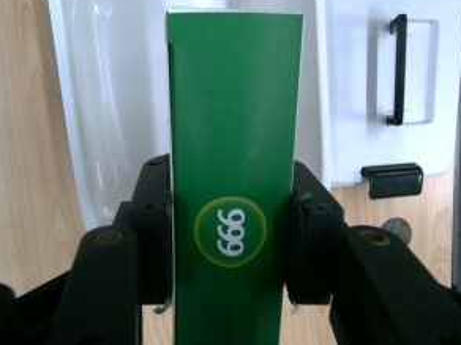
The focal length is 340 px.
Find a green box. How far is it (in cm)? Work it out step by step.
Position in the image: (234, 49)
Endpoints: (172, 182), (291, 182)
Size in pixels = 291 - 172 = 119 px
Actual size: about 2.9 cm
Distance from the camera = focal length * actual size / size in pixels = 340 * 2.9 / 119 = 8.3 cm
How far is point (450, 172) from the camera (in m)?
0.419
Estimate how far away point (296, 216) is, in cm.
8.1
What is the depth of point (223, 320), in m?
0.090
